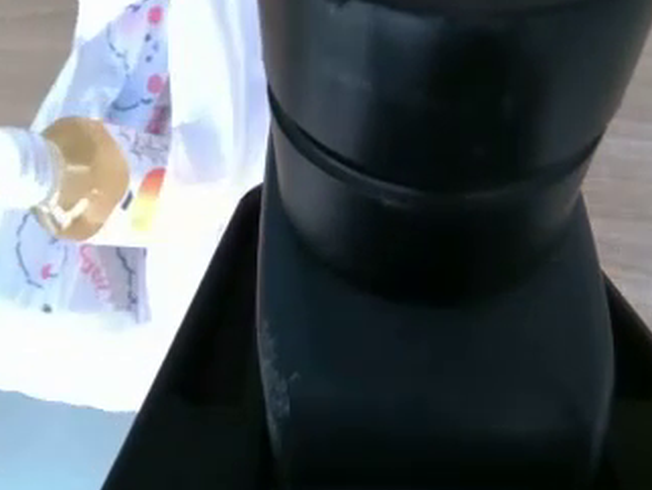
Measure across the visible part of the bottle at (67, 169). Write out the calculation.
Real size ≈ 6.5 cm
Edges: (53, 234), (79, 117)
Size in pixels = √((79 - 53)² + (234 - 117)²) = 120 px
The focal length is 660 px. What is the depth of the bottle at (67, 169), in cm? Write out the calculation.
Distance from the camera = focal length × real size / size in pixels = 660 × 6.5 / 120 = 35.8 cm
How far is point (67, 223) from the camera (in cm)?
35.3
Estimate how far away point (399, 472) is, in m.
0.070
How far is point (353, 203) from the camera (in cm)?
6.4
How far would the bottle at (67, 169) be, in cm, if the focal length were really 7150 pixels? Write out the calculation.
Distance from the camera = focal length × real size / size in pixels = 7150 × 6.5 / 120 = 387.3 cm
